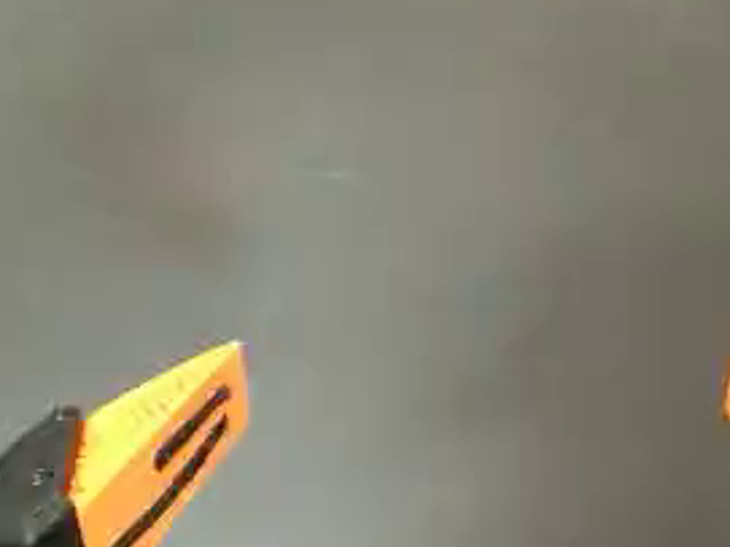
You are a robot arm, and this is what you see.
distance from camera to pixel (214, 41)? The depth at pixel (214, 41) is 16.9 centimetres.
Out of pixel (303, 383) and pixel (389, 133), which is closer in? The nearer to the camera, of pixel (303, 383) and pixel (389, 133), is pixel (389, 133).
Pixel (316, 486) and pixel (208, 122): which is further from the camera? Comparing pixel (316, 486) with pixel (208, 122), the object at greater depth is pixel (316, 486).
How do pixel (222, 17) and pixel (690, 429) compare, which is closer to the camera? The nearer to the camera, of pixel (222, 17) and pixel (690, 429), is pixel (222, 17).
